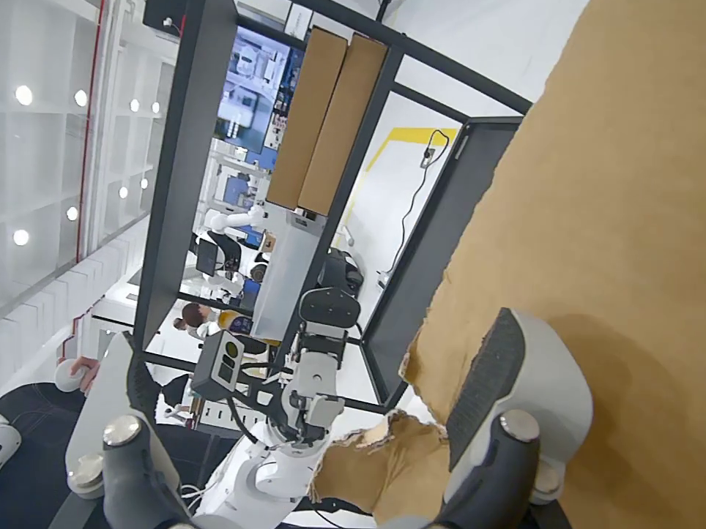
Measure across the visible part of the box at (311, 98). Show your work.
Real size ≈ 29.9 cm
Endpoints: (279, 204), (331, 33)
Size in the image = √((331 − 279)² + (204 − 33)²) = 179 px
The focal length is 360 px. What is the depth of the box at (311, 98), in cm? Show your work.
Distance from the camera = focal length × real size ÷ size in the image = 360 × 29.9 ÷ 179 = 60.1 cm
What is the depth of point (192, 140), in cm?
67.5
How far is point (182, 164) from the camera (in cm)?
66.4
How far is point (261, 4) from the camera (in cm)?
286.8
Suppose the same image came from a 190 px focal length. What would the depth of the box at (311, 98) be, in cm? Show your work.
Distance from the camera = focal length × real size ÷ size in the image = 190 × 29.9 ÷ 179 = 31.7 cm
